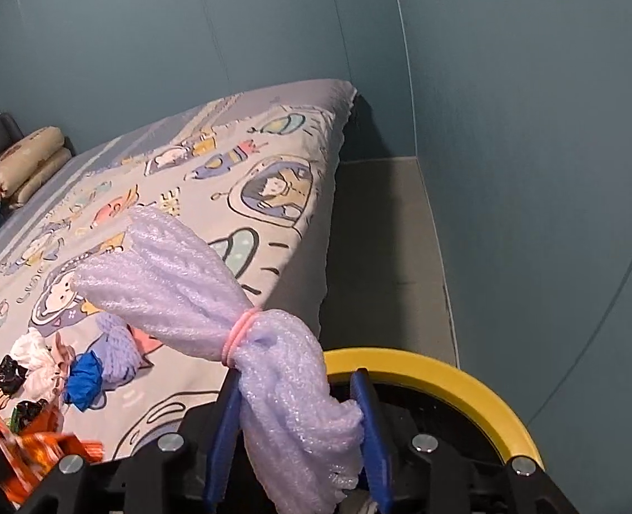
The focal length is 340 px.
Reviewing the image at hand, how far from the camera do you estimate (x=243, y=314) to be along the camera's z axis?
0.12m

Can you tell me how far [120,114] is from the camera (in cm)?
163.2

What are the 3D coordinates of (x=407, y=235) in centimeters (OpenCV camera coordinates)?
(32.8, -8.0, 120.2)

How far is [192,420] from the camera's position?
84 millimetres

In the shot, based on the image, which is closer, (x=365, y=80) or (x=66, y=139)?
(x=365, y=80)

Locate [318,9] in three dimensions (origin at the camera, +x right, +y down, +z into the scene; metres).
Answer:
(0.028, -1.102, 1.222)

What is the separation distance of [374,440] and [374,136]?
1685 mm

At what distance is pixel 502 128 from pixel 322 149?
51.8 cm

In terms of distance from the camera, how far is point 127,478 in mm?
56

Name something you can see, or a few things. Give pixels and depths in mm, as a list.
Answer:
- bin [438, 369]: 235 mm
- narrow grey floor strip [377, 241]: 1207 mm

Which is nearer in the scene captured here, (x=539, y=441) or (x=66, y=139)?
(x=539, y=441)

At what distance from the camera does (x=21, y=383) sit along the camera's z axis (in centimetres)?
38.2

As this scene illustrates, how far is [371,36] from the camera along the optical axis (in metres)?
1.28

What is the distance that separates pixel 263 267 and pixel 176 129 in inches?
43.28

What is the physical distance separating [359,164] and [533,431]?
5.035 feet

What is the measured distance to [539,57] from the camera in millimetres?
244

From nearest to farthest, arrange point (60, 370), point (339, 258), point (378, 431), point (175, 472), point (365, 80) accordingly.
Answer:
point (175, 472)
point (378, 431)
point (60, 370)
point (339, 258)
point (365, 80)

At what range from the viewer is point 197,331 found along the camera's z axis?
0.12 meters
